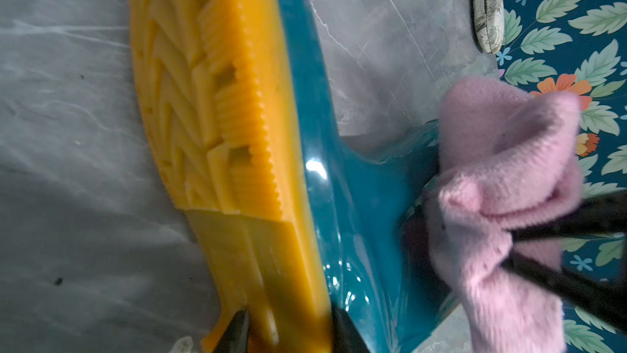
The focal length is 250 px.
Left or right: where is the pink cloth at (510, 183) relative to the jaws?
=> right
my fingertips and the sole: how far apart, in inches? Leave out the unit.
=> 3.6
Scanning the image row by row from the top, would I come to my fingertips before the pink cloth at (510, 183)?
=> no
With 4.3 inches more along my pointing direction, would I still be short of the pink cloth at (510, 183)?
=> no
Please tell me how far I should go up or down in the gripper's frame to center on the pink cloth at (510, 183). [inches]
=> 1.3 up
